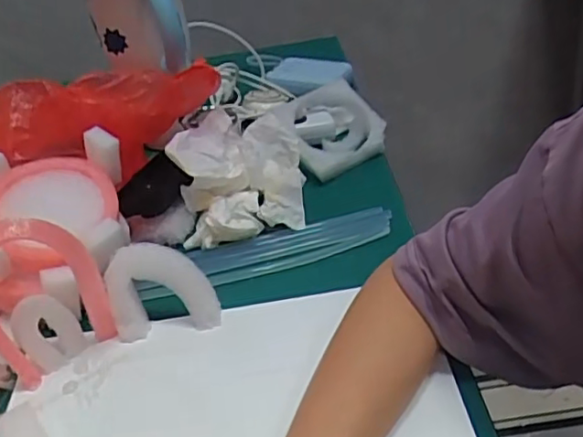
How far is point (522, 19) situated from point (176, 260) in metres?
1.101

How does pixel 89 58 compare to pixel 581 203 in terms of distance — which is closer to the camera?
pixel 581 203

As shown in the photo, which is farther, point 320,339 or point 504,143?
point 504,143

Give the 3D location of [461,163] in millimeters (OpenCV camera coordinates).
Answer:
(407, -132, 1444)

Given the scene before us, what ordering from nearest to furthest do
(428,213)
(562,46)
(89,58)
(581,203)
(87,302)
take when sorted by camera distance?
1. (581,203)
2. (87,302)
3. (89,58)
4. (562,46)
5. (428,213)

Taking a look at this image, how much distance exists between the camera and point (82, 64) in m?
1.200

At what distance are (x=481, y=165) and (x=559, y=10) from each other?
1.255ft

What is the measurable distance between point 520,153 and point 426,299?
46.88 inches

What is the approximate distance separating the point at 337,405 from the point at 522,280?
123mm

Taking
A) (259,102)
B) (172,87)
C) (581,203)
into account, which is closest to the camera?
(581,203)

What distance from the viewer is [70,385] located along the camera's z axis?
16.85 inches

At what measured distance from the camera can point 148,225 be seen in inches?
21.43

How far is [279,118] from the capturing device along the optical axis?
59.3 cm

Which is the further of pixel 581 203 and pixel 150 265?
pixel 150 265

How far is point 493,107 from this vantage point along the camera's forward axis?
1381mm

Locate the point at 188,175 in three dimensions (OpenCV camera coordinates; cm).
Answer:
(-8.8, -3.7, 52.8)

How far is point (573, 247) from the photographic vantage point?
30.1 centimetres

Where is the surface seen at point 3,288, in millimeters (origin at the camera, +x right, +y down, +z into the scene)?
(-217, 53, 466)

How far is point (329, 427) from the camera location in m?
0.333

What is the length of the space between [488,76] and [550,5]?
18.8 centimetres

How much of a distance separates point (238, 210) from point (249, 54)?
34.2 cm

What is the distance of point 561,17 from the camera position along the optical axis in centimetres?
126.9

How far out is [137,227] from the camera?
54.3cm
